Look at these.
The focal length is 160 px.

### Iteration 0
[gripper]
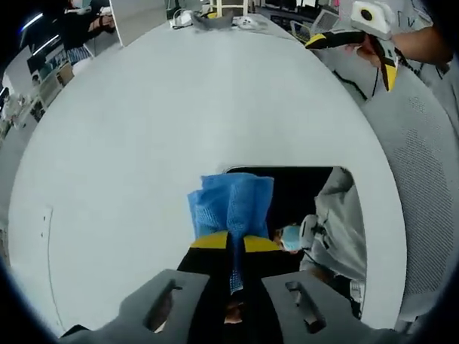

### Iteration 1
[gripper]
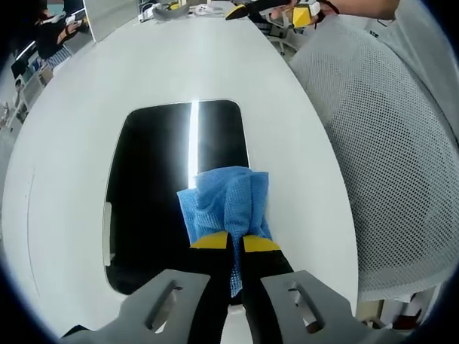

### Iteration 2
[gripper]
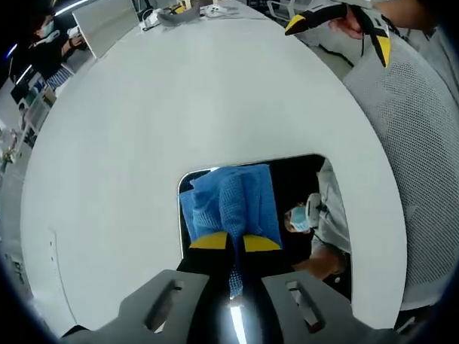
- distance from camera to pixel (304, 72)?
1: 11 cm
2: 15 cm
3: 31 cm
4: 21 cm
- 4
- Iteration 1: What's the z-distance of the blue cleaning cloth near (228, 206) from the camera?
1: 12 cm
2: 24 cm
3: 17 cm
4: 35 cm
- 1
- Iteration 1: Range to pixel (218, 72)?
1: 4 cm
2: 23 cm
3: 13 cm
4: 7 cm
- 2
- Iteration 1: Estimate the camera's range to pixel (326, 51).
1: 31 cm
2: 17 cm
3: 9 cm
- 2
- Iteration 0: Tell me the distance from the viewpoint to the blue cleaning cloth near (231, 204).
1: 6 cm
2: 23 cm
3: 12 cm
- 3
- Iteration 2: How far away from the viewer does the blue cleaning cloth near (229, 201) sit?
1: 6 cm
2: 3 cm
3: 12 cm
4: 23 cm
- 3
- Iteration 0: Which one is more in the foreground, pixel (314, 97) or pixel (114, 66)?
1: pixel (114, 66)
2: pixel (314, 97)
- 2
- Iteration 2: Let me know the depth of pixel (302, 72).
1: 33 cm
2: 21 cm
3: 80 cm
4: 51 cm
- 2
